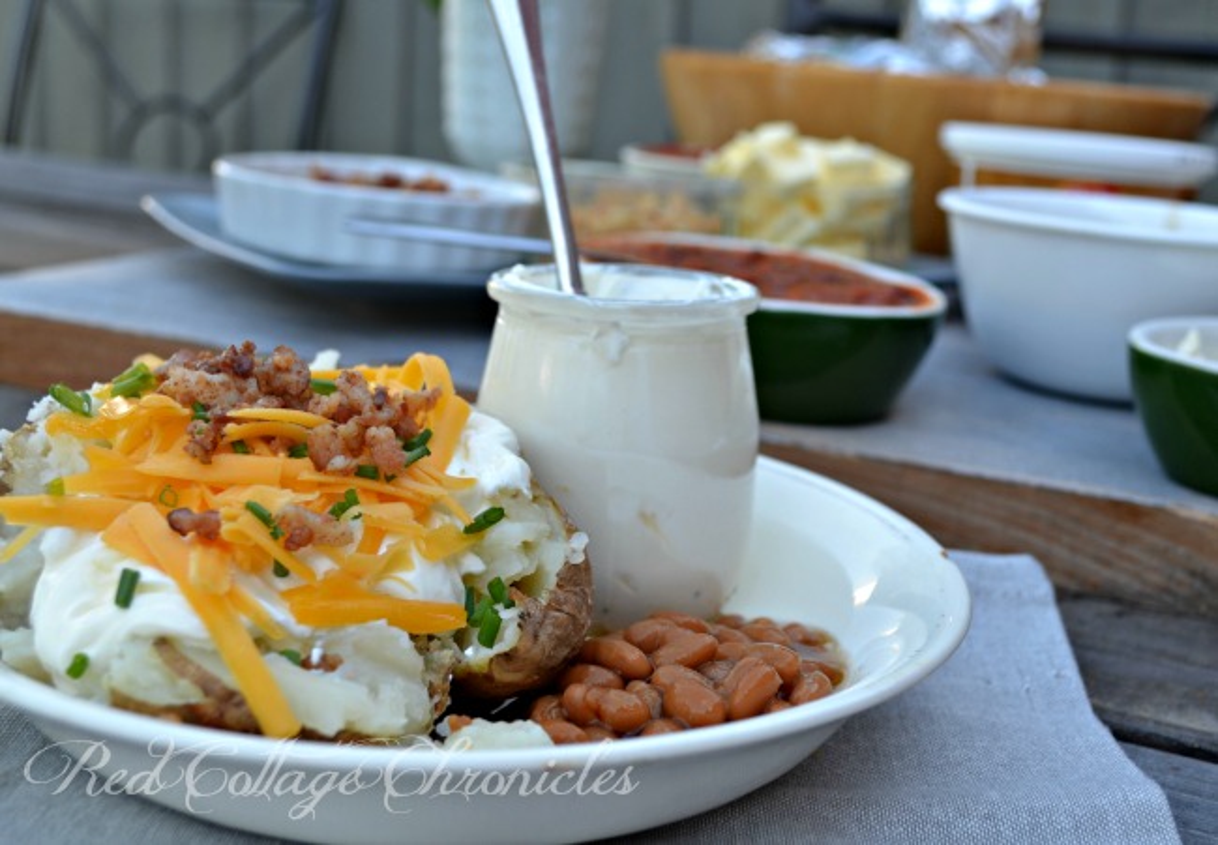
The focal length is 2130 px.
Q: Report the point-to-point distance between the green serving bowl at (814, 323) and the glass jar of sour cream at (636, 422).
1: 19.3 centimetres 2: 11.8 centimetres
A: 1
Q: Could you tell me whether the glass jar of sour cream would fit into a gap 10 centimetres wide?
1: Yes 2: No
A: 1
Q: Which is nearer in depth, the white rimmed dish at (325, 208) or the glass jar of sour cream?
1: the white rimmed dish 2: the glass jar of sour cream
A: 2
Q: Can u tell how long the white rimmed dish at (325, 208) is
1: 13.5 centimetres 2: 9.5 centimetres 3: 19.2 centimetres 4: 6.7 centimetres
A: 1
